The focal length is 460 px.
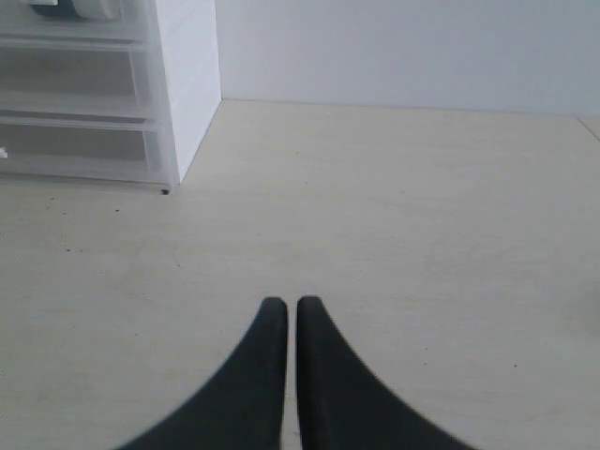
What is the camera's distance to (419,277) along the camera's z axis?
0.39 m

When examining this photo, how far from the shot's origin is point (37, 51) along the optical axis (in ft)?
1.35

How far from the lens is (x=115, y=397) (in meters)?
0.29

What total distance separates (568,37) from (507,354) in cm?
46.5

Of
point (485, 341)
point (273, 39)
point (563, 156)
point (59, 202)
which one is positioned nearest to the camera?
point (485, 341)

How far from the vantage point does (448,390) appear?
0.986ft

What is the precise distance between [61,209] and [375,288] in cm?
30.5

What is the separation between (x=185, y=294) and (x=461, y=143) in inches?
15.82

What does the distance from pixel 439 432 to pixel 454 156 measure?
1.748 feet

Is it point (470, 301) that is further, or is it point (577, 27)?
point (577, 27)

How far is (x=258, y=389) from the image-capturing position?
7.5 cm

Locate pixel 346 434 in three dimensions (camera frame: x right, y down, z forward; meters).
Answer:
(0.006, 0.030, 0.062)

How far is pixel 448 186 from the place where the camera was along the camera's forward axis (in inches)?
19.86

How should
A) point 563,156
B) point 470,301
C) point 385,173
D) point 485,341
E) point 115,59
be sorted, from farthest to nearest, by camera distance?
point 563,156 > point 385,173 > point 115,59 > point 470,301 > point 485,341

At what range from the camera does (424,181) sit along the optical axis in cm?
51.2

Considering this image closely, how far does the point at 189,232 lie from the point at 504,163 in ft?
1.22

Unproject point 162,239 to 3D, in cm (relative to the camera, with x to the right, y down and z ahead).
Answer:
(-12.2, 3.0, 41.5)

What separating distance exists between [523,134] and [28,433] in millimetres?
614

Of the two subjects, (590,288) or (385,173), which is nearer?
(590,288)

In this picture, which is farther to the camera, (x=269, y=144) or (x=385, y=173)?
(x=269, y=144)

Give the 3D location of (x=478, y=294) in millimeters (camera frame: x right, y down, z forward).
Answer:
(144, 71, 371)

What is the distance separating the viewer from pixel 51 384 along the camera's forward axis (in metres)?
0.29

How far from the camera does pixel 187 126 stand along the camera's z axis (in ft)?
1.64
